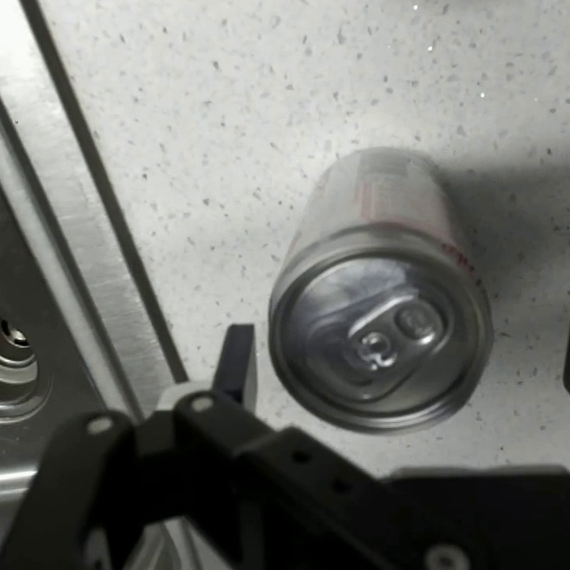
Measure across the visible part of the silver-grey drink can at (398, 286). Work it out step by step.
Physical size ~ 5.1 cm
Opposite edges: (268, 326), (472, 264)
Size in the image = sqrt((472 - 268)**2 + (326 - 264)**2) = 213 px
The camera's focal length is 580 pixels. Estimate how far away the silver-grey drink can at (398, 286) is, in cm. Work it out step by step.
Distance from the camera = focal length * physical size / size in the image = 580 * 5.1 / 213 = 13.9 cm
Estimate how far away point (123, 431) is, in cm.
10.5
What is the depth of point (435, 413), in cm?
14.6
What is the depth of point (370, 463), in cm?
28.8
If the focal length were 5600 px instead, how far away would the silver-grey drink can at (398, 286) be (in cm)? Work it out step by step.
Distance from the camera = focal length * physical size / size in the image = 5600 * 5.1 / 213 = 134.1 cm
